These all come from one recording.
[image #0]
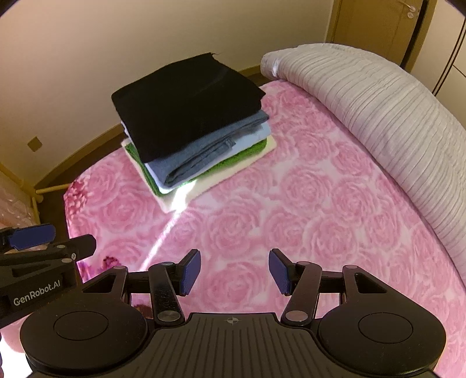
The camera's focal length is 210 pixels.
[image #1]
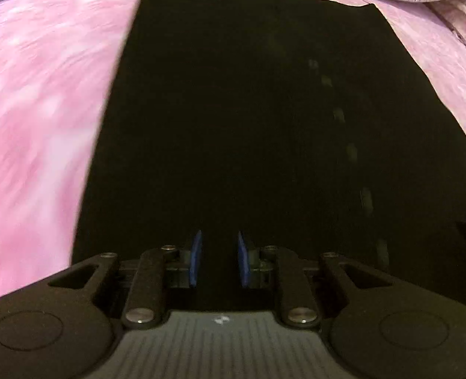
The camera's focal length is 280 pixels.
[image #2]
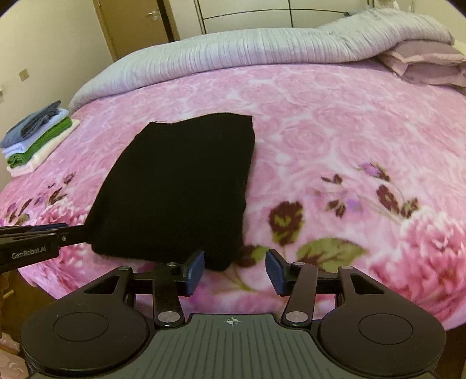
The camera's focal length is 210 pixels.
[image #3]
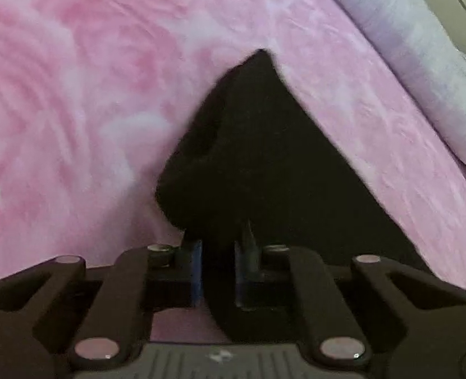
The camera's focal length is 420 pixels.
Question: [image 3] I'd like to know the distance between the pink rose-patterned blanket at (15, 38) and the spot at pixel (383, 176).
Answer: Roughly 467 millimetres.

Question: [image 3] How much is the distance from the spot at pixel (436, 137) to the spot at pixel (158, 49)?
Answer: roughly 745 millimetres

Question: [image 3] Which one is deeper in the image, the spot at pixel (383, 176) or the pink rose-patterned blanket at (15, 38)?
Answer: That's the spot at pixel (383, 176).

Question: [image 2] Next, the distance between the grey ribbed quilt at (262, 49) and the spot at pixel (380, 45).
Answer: Around 497 millimetres.

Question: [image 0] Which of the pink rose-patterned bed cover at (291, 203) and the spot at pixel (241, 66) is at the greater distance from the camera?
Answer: That's the spot at pixel (241, 66).

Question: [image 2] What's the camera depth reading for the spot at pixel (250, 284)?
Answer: Approximately 208 millimetres.

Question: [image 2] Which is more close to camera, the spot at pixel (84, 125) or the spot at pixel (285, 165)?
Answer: The spot at pixel (285, 165) is in front.

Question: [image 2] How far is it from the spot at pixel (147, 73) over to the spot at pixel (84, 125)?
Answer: Straight line: 359 millimetres.

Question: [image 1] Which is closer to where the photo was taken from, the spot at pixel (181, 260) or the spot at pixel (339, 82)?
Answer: The spot at pixel (181, 260) is closest.

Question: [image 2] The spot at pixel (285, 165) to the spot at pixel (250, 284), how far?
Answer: Just about 182 millimetres.

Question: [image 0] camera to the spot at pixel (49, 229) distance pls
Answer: The depth is 157 millimetres.

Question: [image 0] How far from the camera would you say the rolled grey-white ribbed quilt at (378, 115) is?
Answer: Maybe 465 millimetres.

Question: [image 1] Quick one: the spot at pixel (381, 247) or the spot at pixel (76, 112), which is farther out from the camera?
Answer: That would be the spot at pixel (76, 112).

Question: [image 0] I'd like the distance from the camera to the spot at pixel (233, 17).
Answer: 1076 millimetres or so.

